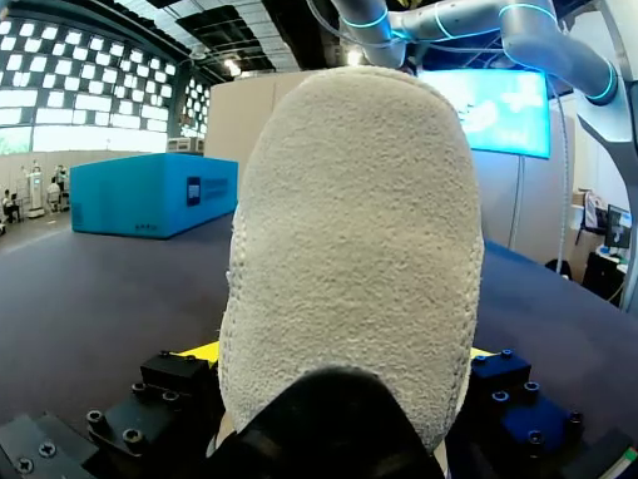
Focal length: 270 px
1. Depth check: is the surface at x=193, y=63 in front of the surface at x=351, y=178 from the camera's point of view?
nope
2. How far back from the lens is the surface at x=518, y=232? [feet]
6.6 ft
3. how far the surface at x=518, y=232 from the surface at x=513, y=207
[feet]
0.9 ft
4. Work out how far the surface at x=193, y=63 is from the surface at x=148, y=347. [feet]
23.2 ft
5. How far away does the surface at x=253, y=395 sit from the point where this was shot? [feet]
0.2 ft
